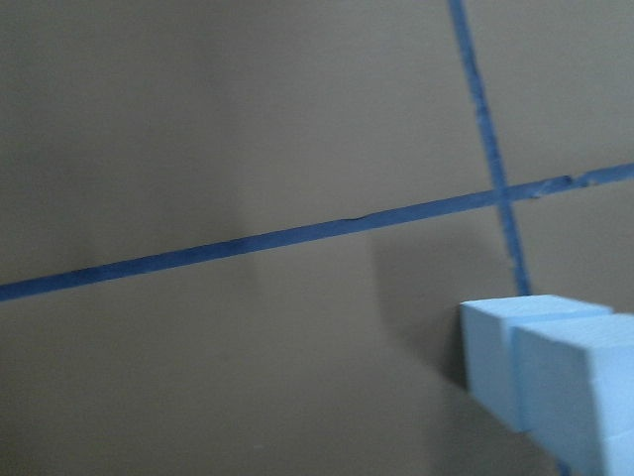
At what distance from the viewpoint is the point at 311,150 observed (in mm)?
290

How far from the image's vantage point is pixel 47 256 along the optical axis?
280 mm

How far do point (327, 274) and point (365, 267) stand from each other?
0.080 feet

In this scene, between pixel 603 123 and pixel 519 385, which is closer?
pixel 519 385

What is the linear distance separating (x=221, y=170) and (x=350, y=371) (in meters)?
0.15

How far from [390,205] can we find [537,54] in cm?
13.8

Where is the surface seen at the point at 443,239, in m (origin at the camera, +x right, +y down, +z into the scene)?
(0.081, -0.001, 0.295)

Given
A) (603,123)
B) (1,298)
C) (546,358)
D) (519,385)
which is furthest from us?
(603,123)

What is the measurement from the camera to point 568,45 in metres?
0.30

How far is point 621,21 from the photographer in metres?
0.30

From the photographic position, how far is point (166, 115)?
28.4cm

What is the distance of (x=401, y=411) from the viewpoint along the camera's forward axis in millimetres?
294

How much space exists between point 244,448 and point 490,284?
188mm

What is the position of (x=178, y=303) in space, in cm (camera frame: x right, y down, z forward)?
(-8.6, 3.9, 28.5)

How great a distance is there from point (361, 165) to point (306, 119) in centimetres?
4.5

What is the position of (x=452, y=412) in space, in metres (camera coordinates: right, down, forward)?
(0.086, 0.110, 0.295)

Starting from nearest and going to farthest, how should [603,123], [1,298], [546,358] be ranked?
[546,358]
[1,298]
[603,123]

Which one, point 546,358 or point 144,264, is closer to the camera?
point 546,358

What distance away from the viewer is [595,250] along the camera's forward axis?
30.1cm

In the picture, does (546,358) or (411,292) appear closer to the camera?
(546,358)

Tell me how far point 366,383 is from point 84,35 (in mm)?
277

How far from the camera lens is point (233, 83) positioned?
0.29 meters

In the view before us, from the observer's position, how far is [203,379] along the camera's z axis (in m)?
0.29
